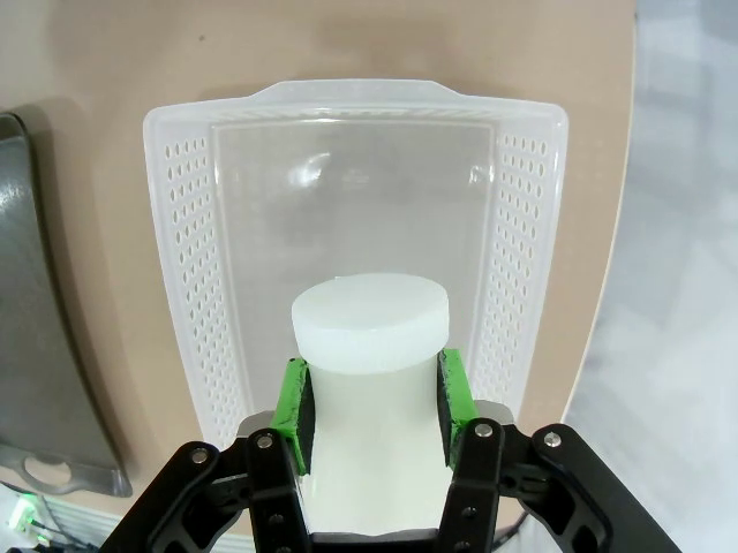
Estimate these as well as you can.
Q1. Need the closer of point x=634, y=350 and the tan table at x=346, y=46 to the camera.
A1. The tan table at x=346, y=46

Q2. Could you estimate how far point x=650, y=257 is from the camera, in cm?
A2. About 89.8 cm

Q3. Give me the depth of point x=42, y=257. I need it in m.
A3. About 0.266 m

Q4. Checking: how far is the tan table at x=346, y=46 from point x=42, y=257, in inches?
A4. About 11.2 in

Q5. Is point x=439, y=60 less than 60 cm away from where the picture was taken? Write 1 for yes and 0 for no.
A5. 1

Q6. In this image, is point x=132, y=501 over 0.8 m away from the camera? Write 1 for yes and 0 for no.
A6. 0

